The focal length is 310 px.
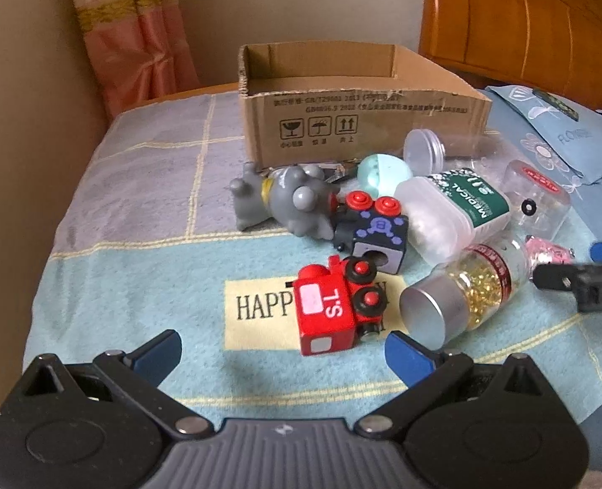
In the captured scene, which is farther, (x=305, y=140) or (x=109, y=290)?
(x=305, y=140)

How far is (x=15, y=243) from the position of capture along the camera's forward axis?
1.147ft

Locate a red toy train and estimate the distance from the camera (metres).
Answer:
(336, 307), 0.160 metres

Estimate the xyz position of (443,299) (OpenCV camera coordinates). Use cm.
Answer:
(7.3, 2.7, 14.7)

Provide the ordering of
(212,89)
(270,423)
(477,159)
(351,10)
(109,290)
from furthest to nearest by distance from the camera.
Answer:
(351,10) > (212,89) > (477,159) > (109,290) > (270,423)

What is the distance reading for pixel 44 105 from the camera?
40.0 centimetres

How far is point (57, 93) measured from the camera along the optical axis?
0.431m

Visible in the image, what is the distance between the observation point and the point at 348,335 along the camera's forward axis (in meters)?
0.159

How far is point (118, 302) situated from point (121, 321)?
0.054ft

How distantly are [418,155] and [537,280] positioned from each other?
5.85 inches

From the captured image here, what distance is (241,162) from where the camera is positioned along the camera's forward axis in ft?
0.967

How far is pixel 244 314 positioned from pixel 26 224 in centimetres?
48.0

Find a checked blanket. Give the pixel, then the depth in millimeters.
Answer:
[128,237], 227 millimeters

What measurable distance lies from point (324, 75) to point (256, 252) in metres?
0.360

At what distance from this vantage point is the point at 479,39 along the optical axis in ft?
2.181

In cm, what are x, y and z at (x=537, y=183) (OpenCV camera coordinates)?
(20.7, -5.6, 21.3)

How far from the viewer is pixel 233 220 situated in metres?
0.243

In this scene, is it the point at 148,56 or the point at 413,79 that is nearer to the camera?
the point at 413,79

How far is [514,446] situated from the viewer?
0.141 ft

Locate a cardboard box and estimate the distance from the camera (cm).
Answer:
(354, 119), 25.6 cm
